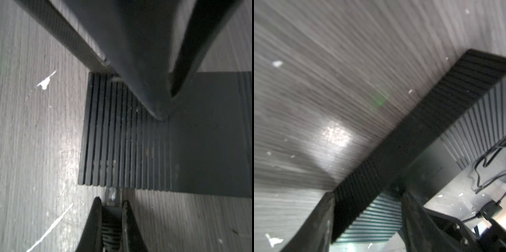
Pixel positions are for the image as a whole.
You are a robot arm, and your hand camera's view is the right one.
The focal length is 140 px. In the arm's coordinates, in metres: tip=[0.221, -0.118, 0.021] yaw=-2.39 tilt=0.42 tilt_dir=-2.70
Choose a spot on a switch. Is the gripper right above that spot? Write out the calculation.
Switch: pixel (389, 157)
Where the gripper would land: (365, 202)
Error right in the image: about 0.019 m
Error up in the image: about 0.028 m
Image right, in the arm's axes = (cos(yaw), sin(yaw)) = (cos(-2.39), sin(-2.39)) = (-0.731, -0.683)
Image up, in the arm's axes = (-sin(yaw), cos(yaw)) = (0.683, -0.731)
Move = error right * image right + error up * image up = 0.019 * (-0.731, -0.683) + 0.028 * (0.683, -0.731) = (0.005, -0.033) m
Goal = tip + move = (0.221, -0.118) + (0.005, -0.033) = (0.226, -0.151) m
Distance to move = sqrt(0.005^2 + (-0.033)^2) = 0.033 m
Lined up (within 0.02 m)? 0.033 >= 0.02, so no
